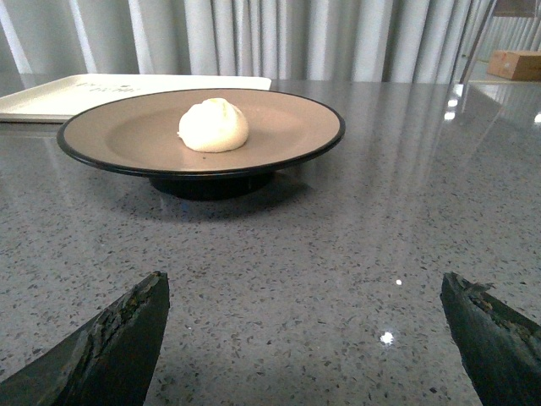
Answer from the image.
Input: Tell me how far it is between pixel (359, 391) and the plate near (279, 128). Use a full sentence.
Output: From pixel (359, 391) to the plate near (279, 128) it is 246 mm.
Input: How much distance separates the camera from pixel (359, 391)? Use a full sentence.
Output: From the viewpoint of this photo, pixel (359, 391) is 129 mm away.
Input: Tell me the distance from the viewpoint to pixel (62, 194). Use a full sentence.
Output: Pixel (62, 194) sits 265 mm from the camera.
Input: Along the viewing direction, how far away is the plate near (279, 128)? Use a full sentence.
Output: The plate near (279, 128) sits 324 mm from the camera.
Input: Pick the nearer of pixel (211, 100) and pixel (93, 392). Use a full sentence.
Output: When pixel (211, 100) and pixel (93, 392) are compared by distance to the camera, the closer is pixel (93, 392).
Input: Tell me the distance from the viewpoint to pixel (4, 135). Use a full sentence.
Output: Pixel (4, 135) lies at roughly 386 mm from the camera.
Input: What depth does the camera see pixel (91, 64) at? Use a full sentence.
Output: The estimated depth of pixel (91, 64) from the camera is 695 mm.
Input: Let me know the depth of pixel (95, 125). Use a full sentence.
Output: The image puts pixel (95, 125) at a depth of 279 mm.
